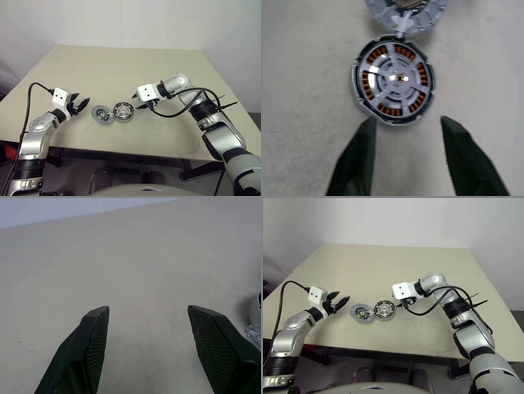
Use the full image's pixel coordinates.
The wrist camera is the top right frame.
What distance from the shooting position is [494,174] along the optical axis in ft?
0.209

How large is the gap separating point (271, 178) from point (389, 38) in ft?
0.534

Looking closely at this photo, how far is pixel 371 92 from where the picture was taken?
0.155 meters

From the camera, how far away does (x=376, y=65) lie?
15.9 centimetres

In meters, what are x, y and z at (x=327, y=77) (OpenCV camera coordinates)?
(-0.063, -0.020, 0.161)

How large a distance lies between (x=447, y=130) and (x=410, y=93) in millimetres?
85

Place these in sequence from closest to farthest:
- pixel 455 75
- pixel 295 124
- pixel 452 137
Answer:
pixel 452 137 → pixel 295 124 → pixel 455 75

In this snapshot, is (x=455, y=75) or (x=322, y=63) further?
(x=455, y=75)

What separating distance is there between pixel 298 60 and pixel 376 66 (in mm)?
73

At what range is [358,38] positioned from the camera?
17.9cm

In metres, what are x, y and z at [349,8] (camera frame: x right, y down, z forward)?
(-0.046, -0.098, 0.177)

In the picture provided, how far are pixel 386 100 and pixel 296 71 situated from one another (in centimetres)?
8.9

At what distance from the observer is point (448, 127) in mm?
88

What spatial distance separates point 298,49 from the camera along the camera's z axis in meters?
0.152

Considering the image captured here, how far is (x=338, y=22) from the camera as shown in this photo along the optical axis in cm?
17.1

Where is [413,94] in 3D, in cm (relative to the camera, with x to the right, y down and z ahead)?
(2.4, -0.3, 17.2)

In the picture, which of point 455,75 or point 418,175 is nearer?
point 418,175

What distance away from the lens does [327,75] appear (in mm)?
161

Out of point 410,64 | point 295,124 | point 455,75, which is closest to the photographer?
point 295,124

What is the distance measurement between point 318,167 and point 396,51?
5.30 inches

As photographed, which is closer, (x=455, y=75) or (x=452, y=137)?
(x=452, y=137)

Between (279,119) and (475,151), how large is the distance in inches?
5.95

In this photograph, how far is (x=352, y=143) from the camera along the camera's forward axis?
75mm
